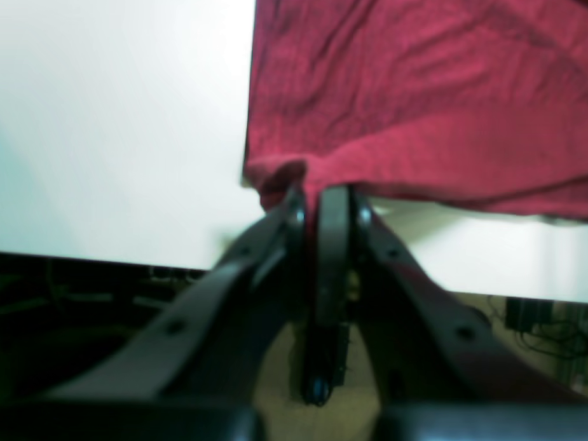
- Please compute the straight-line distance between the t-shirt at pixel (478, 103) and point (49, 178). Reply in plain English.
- Roughly 27.5 centimeters.
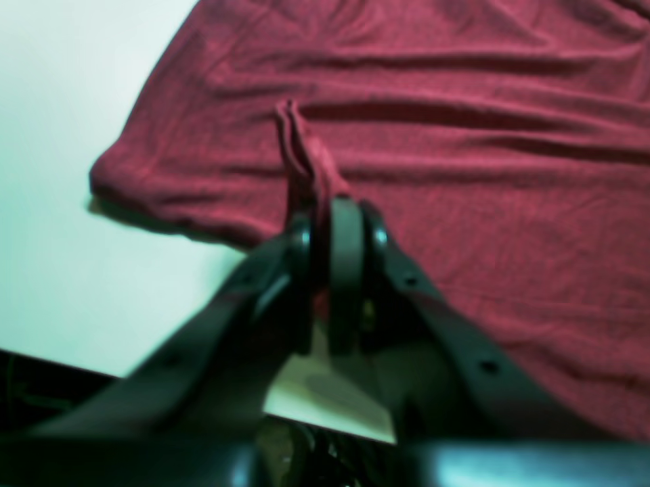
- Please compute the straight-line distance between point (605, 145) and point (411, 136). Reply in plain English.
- Roughly 14.3 centimeters.
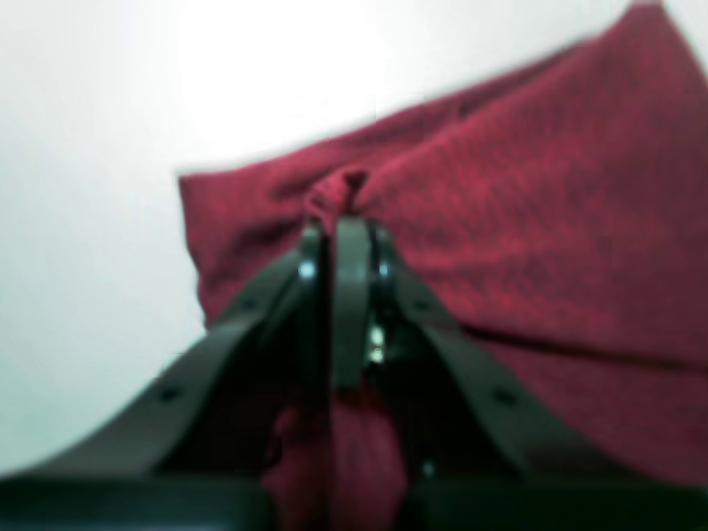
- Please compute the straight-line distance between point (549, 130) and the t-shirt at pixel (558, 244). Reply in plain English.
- Roughly 3.9 centimeters.
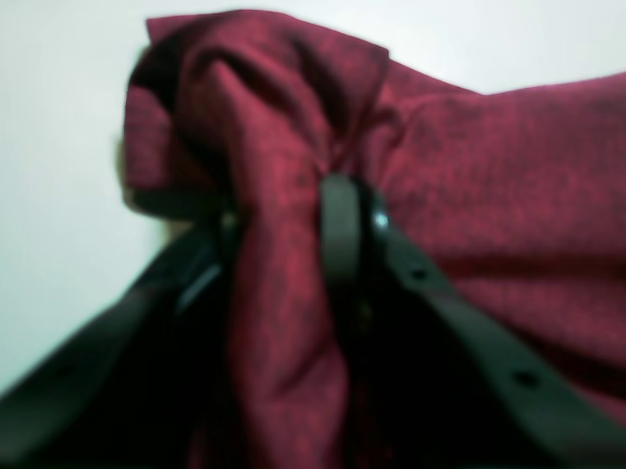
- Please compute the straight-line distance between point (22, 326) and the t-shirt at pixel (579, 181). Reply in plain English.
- Roughly 15.1 centimeters.
